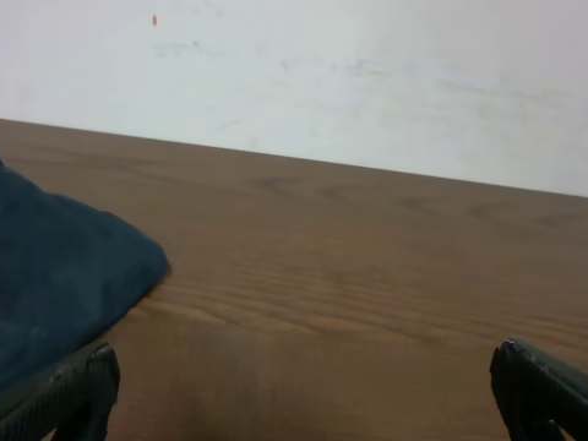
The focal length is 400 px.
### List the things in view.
A wooden surface, a dark blue cloth, a white wall-like background and two dark gripper tips.

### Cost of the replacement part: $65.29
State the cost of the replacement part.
$65.29

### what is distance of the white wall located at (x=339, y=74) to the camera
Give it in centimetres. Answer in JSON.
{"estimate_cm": 54.8}

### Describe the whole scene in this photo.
A brown wooden surface with visible grain fills most of the view, with a white, slightly marked wall-like background behind it. A piece of dark blue cloth lies at the left. The dark tips of the gripper show at the lower left and lower right corners.

